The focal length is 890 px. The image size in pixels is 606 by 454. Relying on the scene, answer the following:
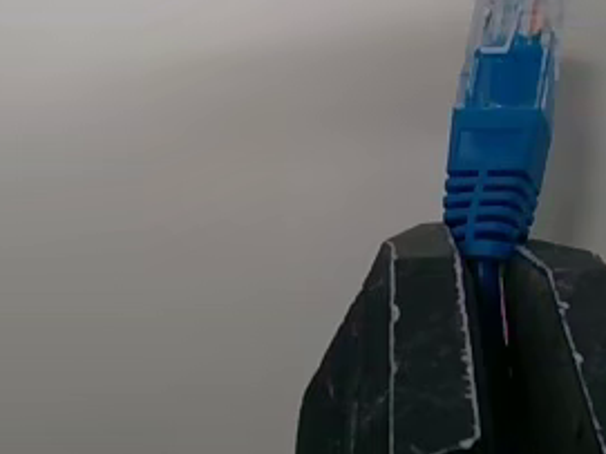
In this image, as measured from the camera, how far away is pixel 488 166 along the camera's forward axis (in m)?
0.11

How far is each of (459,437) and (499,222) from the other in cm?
4.8

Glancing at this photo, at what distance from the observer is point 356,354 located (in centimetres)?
7.1

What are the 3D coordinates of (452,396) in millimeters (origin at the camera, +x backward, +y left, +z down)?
(-64, -11, 13)

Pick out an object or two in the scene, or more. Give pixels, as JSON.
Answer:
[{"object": "blue cable", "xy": [502, 108]}]

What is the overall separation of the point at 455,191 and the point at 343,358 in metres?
0.04

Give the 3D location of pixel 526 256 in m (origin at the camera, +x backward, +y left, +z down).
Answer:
(-0.097, -0.025, 0.003)

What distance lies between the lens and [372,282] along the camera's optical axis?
8.4 centimetres

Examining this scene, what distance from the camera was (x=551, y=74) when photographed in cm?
11.5

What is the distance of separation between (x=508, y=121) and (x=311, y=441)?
0.06 metres

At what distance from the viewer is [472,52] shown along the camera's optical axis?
0.12m

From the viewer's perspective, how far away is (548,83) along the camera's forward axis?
0.11m

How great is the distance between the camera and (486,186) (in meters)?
0.11

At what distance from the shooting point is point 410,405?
0.211ft
